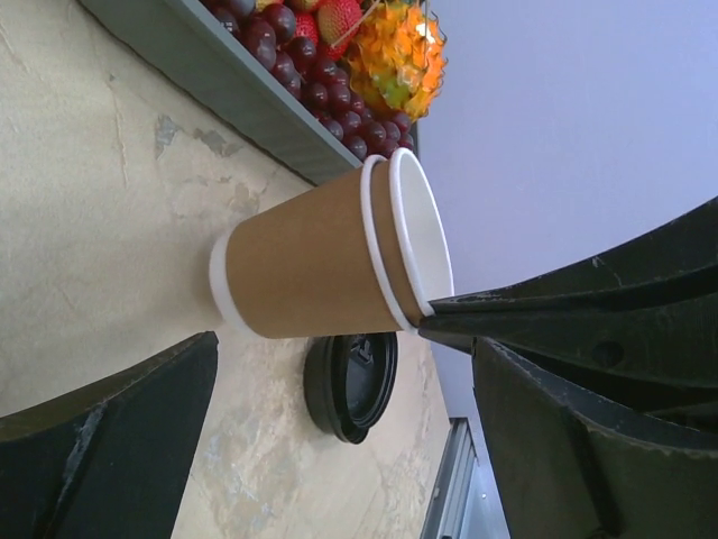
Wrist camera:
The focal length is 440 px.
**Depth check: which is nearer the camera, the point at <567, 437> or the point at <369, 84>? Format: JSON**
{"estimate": "point at <567, 437>"}

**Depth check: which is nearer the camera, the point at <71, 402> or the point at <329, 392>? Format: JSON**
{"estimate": "point at <71, 402>"}

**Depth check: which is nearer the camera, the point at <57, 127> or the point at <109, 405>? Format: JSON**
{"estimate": "point at <109, 405>"}

